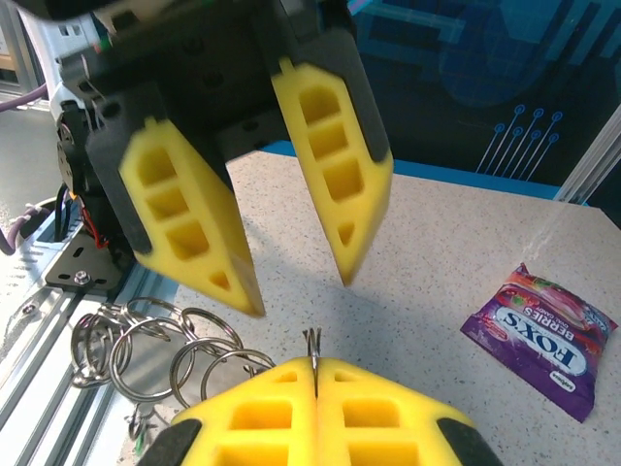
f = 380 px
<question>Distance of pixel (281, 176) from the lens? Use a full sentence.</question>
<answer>Pixel (281, 176) lies at roughly 23.6 inches from the camera.</answer>
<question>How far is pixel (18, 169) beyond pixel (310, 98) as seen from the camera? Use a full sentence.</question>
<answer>Seen from the camera, pixel (18, 169) lies further off than pixel (310, 98) by about 15.4 inches.</answer>
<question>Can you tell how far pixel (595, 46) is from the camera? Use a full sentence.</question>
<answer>Looking through the camera, pixel (595, 46) is about 23.8 inches away.</answer>
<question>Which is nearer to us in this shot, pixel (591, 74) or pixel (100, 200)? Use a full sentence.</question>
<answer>Measured from the camera, the closer of pixel (591, 74) and pixel (100, 200) is pixel (100, 200).</answer>
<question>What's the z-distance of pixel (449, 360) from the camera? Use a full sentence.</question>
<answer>The camera is separated from pixel (449, 360) by 15.5 inches.</answer>
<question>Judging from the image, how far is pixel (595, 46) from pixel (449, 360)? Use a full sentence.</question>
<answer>A string stretched from pixel (595, 46) to pixel (449, 360) would measure 22.7 inches.</answer>
